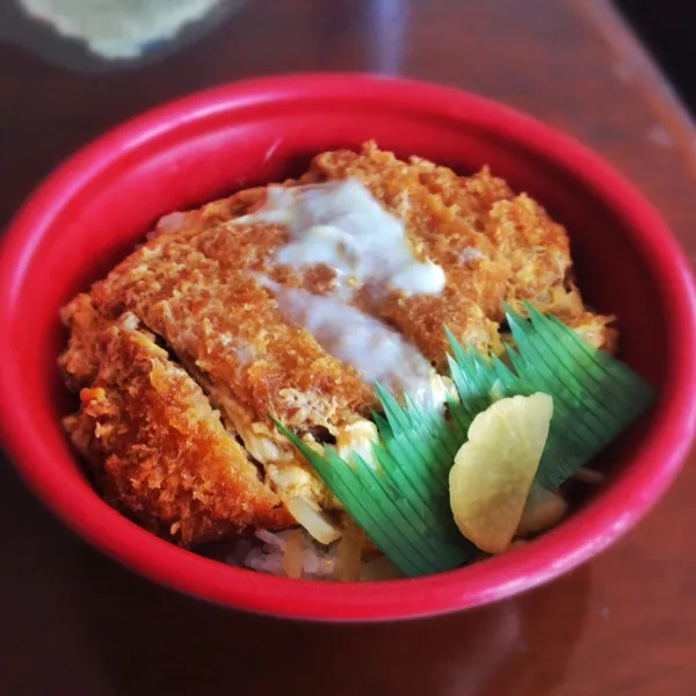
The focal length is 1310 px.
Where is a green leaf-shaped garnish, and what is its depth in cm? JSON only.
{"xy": [436, 436], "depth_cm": 28.9}
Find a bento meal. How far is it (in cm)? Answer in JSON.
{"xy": [347, 375], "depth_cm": 29.1}
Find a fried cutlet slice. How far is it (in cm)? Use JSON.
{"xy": [469, 249], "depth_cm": 31.5}
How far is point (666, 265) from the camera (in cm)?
30.9
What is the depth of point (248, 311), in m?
0.301
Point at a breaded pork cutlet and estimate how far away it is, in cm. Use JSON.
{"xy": [260, 362], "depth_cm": 29.1}
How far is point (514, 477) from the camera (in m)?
0.282
